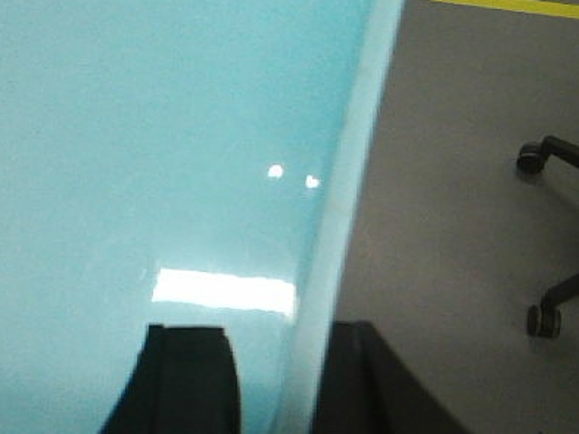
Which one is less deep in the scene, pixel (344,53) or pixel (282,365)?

Pixel (282,365)

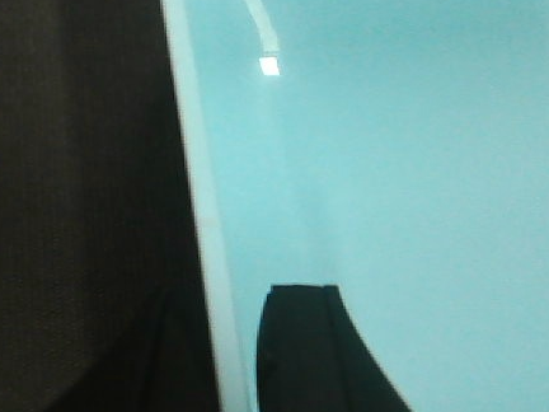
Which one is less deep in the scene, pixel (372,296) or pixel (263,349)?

Pixel (263,349)

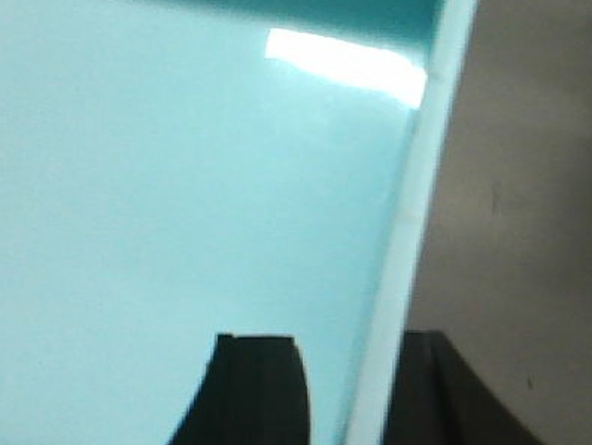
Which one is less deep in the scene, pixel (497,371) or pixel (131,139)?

Pixel (131,139)

